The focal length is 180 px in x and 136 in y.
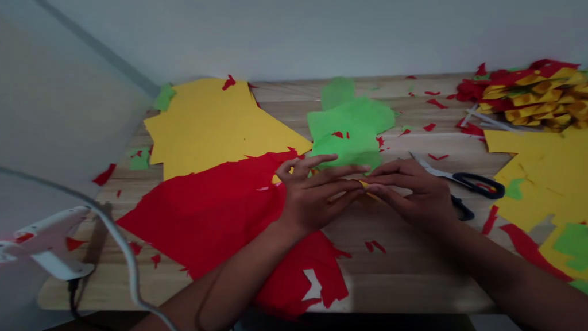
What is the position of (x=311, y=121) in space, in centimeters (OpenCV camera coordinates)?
(3.6, -11.0, 35.3)

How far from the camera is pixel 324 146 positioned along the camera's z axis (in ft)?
1.106

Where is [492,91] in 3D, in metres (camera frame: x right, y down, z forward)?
(0.397, -0.199, 0.320)

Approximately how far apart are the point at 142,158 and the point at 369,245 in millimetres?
475

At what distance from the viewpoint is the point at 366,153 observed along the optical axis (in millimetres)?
305

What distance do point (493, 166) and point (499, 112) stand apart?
0.544ft

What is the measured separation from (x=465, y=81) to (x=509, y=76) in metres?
0.078

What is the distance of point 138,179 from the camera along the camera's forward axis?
0.395 meters

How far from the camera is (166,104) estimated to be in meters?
0.489

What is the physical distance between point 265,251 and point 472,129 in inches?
17.89

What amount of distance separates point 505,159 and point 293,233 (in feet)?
1.296

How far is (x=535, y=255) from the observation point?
0.597 feet

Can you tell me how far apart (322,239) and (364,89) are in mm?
426

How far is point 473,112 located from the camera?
32.6cm

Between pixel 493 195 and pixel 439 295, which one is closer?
pixel 439 295

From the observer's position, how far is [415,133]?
329 mm

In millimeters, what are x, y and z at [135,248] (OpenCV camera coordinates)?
(-243, 174, 309)

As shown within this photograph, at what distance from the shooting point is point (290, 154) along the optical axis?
340 mm

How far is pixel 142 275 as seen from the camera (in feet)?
0.941
